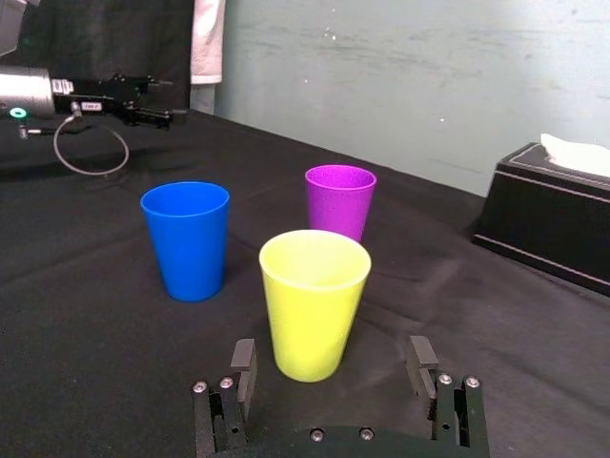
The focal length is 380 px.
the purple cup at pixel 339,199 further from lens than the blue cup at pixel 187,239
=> yes
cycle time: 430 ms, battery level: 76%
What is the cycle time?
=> The cycle time is 430 ms.
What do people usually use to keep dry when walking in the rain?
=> An umbrella or a raincoat
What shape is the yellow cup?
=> It is a round, tapered cup that is wider at the top than at the bottom.
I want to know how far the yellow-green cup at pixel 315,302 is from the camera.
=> 195 mm
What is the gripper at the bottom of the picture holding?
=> Nothing, it's empty.
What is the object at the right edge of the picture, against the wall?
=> It is a black tissue box with a white tissue sticking out.
